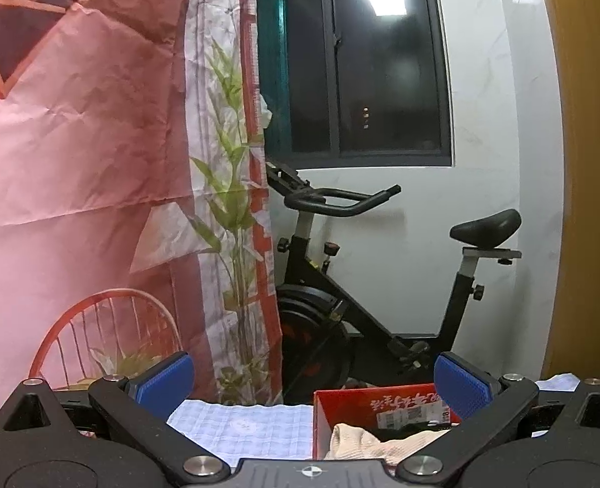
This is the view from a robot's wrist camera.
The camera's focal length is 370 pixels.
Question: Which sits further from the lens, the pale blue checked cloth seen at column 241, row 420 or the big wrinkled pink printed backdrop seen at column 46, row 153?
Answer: pale blue checked cloth

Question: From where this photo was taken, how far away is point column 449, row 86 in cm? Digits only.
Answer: 132.6

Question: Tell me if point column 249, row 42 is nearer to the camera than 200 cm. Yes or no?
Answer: Yes

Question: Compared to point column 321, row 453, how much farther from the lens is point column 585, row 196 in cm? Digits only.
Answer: 23.8

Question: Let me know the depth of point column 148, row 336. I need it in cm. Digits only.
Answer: 69.5

